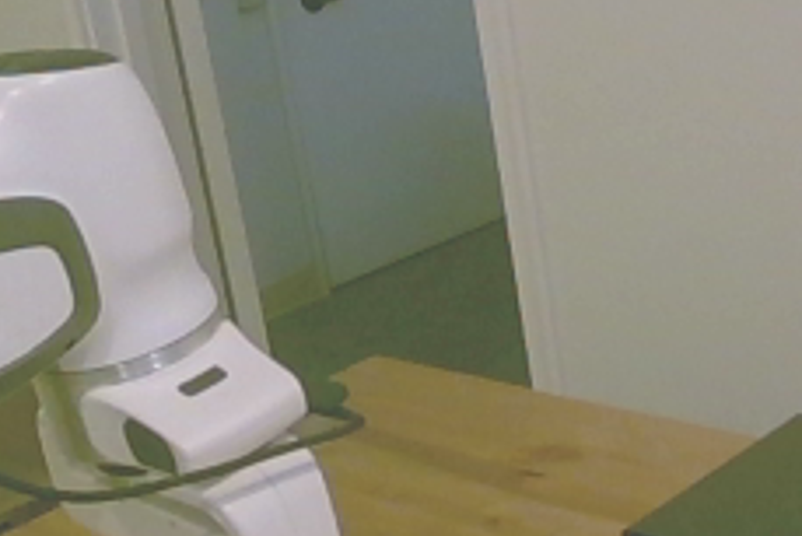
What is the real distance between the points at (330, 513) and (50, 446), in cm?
18.5
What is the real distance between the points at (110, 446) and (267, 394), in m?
0.073
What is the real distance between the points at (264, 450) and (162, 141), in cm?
14.0
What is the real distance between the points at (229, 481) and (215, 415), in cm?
2.8
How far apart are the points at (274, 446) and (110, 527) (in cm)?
14.5
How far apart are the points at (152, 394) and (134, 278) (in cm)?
5.0
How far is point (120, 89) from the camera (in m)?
0.579
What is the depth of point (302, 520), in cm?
59.4
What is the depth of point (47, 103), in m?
0.556
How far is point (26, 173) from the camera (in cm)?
55.0
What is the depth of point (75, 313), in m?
0.551
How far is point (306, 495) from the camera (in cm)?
59.6
